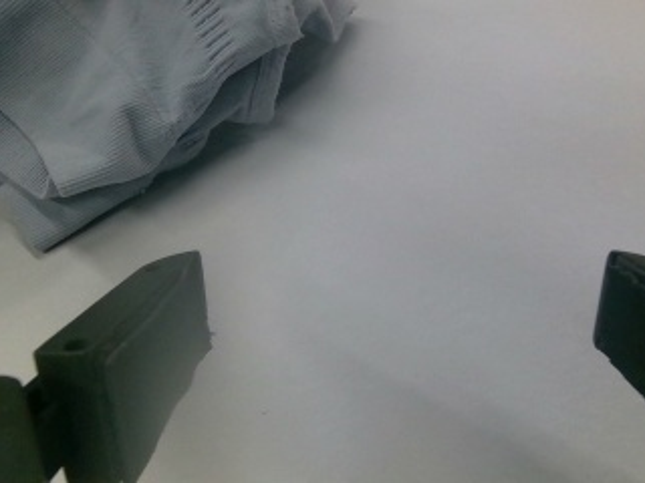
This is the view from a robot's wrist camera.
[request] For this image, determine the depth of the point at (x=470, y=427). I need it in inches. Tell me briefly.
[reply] From the lens, the point at (x=470, y=427) is about 5.0 in away.
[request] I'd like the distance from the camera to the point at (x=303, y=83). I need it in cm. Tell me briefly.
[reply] From the lens, the point at (x=303, y=83) is about 30.0 cm away.
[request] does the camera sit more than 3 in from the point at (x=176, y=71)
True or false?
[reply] True
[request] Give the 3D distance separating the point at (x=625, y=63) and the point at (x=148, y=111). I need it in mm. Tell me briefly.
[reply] Between the point at (x=625, y=63) and the point at (x=148, y=111), the distance is 270 mm.
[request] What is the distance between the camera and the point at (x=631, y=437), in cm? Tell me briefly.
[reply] The point at (x=631, y=437) sits 11.6 cm from the camera.
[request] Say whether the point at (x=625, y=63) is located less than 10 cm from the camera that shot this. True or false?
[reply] False
